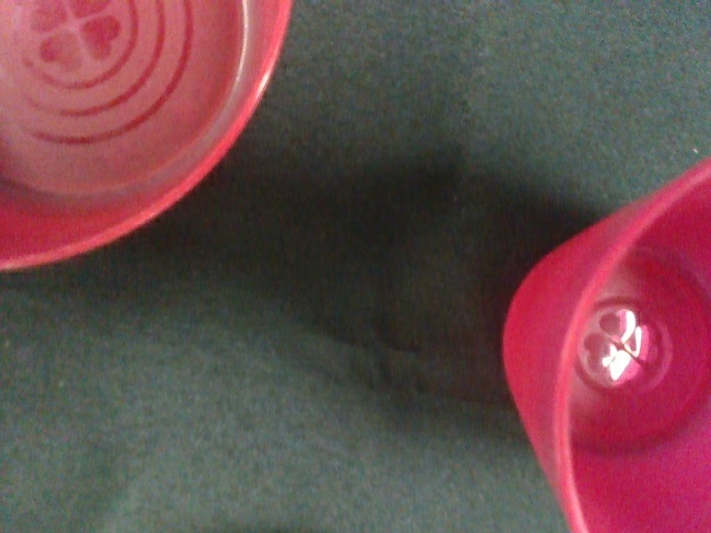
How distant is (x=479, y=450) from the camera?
0.170 metres

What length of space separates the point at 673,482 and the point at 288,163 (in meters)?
0.119

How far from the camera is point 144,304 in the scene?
0.566ft

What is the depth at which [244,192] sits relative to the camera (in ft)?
0.565

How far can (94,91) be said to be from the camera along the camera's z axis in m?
0.172

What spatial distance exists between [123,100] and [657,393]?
15.2 centimetres

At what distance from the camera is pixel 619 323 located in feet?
0.554

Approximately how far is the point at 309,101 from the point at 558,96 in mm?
63

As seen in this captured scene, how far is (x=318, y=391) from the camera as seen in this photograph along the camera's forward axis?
0.562 feet

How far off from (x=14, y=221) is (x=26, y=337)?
32mm

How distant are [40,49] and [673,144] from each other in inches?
6.32

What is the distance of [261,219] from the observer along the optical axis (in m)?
0.172

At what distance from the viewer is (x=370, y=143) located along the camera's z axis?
17.2 cm

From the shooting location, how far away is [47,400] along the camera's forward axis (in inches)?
6.79

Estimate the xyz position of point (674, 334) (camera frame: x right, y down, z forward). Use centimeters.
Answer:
(7.9, 1.7, 16.9)

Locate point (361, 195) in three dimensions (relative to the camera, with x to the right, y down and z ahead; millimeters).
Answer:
(1, -18, 172)

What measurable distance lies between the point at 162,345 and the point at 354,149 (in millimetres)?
70

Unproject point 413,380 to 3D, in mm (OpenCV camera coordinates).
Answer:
(14, 29, 171)
